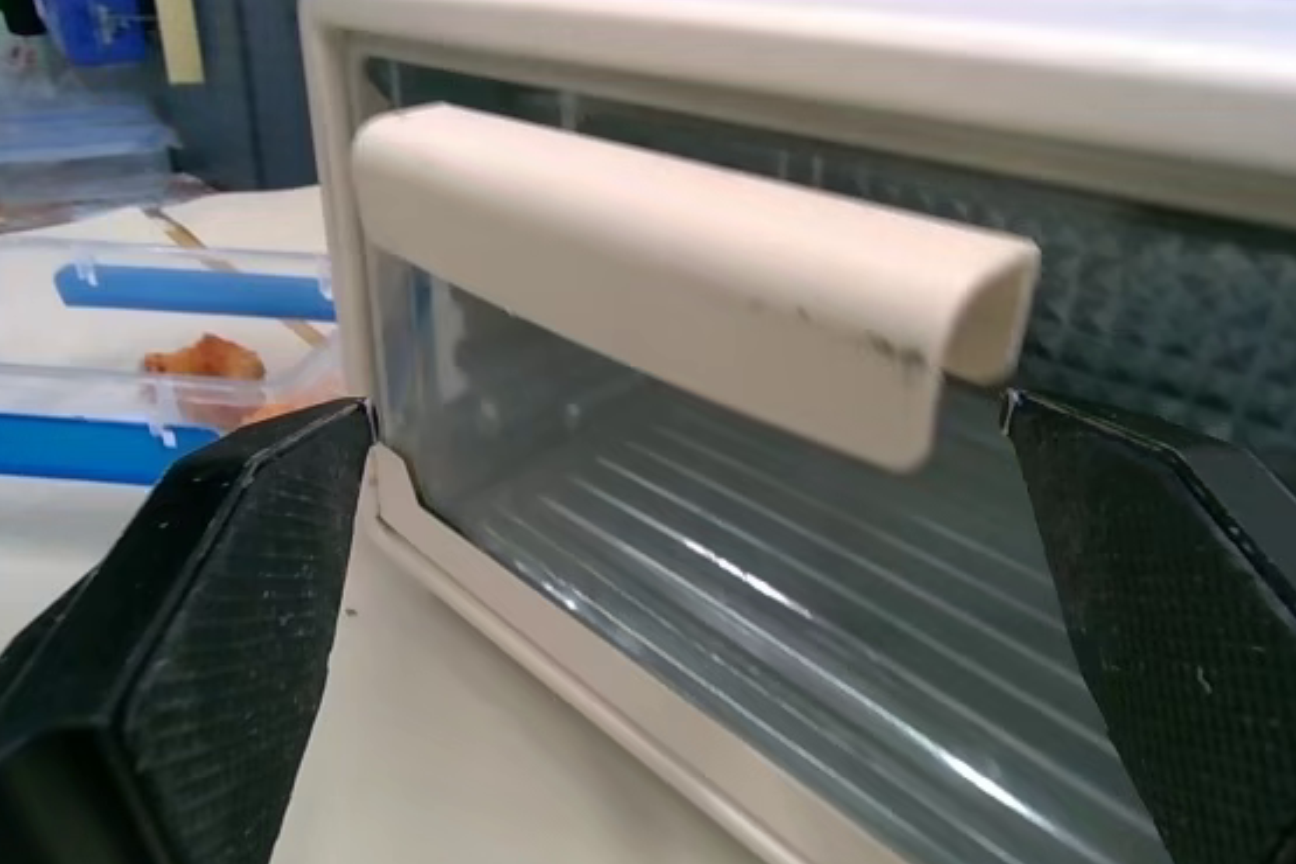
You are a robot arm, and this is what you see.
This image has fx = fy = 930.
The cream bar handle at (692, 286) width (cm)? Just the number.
3.5
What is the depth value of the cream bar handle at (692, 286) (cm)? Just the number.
13.4
